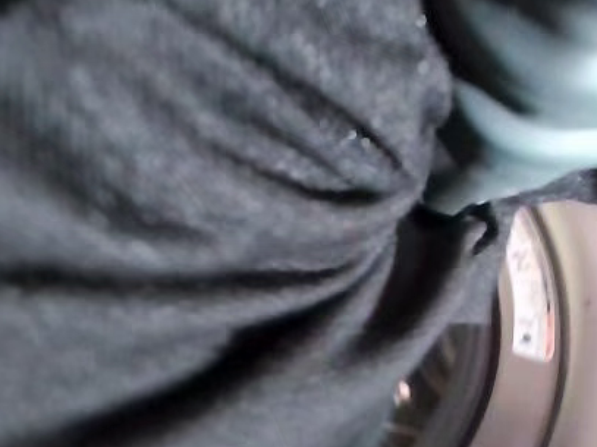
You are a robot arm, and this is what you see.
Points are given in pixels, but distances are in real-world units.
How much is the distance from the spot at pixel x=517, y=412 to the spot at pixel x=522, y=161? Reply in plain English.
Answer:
Best guess: 30.0cm.
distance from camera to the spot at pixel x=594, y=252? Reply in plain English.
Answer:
That's 29.4cm.
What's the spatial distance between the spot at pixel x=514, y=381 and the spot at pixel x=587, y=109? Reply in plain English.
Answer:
approx 30.3cm
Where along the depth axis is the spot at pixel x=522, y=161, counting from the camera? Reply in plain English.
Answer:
The camera is 6.5cm from the spot at pixel x=522, y=161.
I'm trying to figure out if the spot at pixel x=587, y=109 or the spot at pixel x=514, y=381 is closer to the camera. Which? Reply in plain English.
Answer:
The spot at pixel x=587, y=109 sits closer.
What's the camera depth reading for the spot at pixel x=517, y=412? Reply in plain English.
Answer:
Estimated at 30.4cm.
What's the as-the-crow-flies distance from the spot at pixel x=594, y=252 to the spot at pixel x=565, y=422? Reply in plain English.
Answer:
Just about 11.2cm.
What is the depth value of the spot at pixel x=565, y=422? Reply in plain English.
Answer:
28.5cm from the camera.
